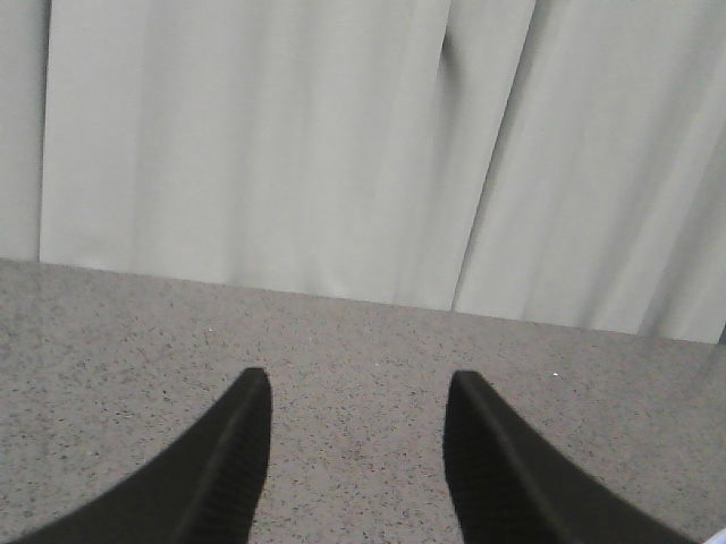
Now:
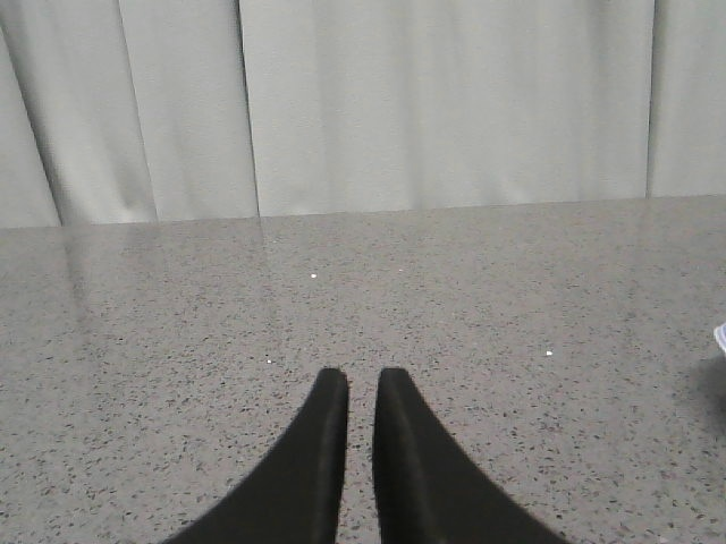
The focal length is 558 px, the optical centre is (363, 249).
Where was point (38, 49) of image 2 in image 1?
out of view
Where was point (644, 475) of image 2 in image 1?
out of view
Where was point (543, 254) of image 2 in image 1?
[343, 391]
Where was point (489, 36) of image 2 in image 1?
[341, 130]
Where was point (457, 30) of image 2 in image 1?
[310, 113]
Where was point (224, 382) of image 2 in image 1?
out of view
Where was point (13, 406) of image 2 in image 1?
out of view
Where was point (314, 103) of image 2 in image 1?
[131, 153]
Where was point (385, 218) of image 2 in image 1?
[191, 293]
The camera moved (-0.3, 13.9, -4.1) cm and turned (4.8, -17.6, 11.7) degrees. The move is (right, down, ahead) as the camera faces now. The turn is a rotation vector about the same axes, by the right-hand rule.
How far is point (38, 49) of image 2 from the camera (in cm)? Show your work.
Match in image 1: out of view, so can't triangulate
Depth ≈ 59.8 cm
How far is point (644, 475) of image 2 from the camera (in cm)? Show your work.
Match in image 1: out of view, so can't triangulate
Depth ≈ 23.2 cm
